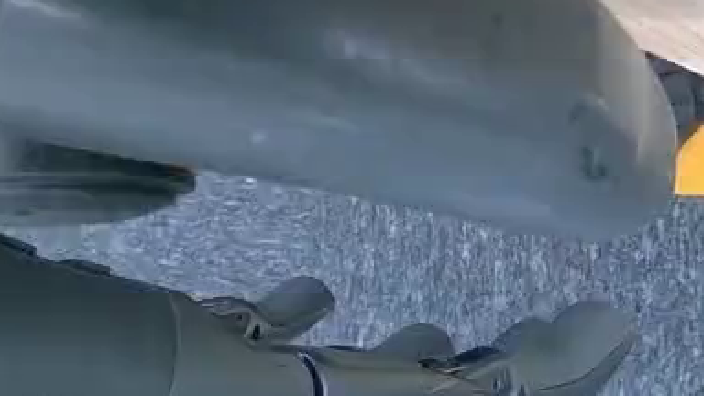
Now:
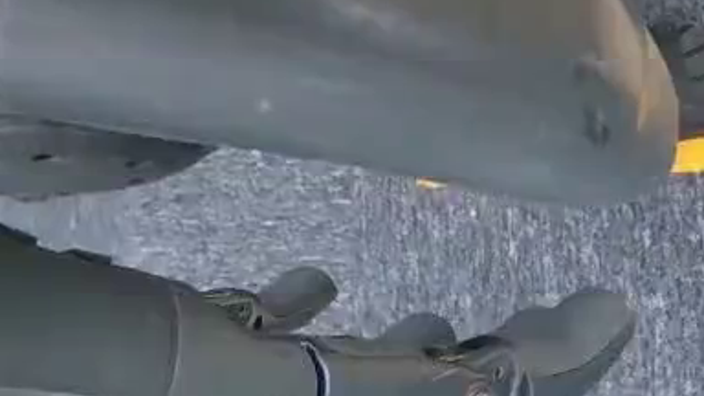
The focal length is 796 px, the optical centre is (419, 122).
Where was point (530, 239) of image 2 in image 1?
[483, 243]
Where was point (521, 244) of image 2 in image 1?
[474, 247]
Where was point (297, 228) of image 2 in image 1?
[259, 211]
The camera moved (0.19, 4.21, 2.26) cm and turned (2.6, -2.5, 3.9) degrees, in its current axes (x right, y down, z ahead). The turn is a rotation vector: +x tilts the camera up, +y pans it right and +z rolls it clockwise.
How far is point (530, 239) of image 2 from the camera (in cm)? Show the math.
Match in image 1: (483, 243)
Lens distortion: small
Corrected for the turn = (483, 243) rotated by (-2.6, 2.5, -3.9) degrees = (528, 275)
Shift in y = 275 − 239 = 36 px
Pixels from centre = 275 − 122 = 153 px
Depth = (focal length × move down − pixels from centre × move ahead) / shift = (796 × 4.21 − 153 × 2.26) / 36 = (3351.16 − 345.78) / 36 = 3005.38 / 36 = 83.5 cm
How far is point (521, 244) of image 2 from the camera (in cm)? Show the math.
Match in image 1: (474, 247)
Lens distortion: small
Corrected for the turn = (474, 247) rotated by (-2.6, 2.5, -3.9) degrees = (519, 280)
Shift in y = 280 − 244 = 36 px
Pixels from centre = 280 − 122 = 158 px
Depth = (focal length × move down − pixels from centre × move ahead) / shift = (796 × 4.21 − 158 × 2.26) / 36 = (3351.16 − 357.08) / 36 = 2994.08 / 36 = 83.2 cm
